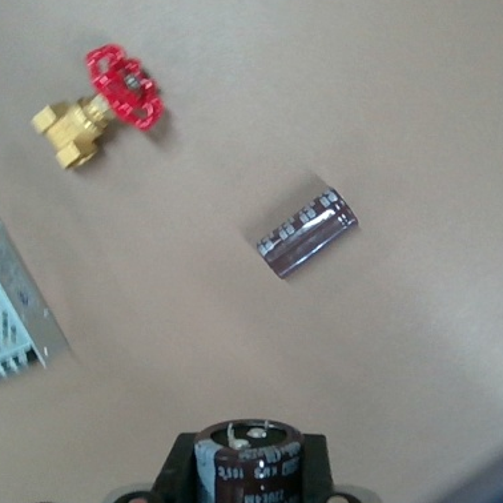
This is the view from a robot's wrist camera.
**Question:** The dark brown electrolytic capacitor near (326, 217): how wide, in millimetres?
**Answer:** 27 millimetres

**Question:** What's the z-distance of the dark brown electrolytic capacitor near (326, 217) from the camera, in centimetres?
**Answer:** 31.6 centimetres

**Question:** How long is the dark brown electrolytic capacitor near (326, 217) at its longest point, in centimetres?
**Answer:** 6.0 centimetres

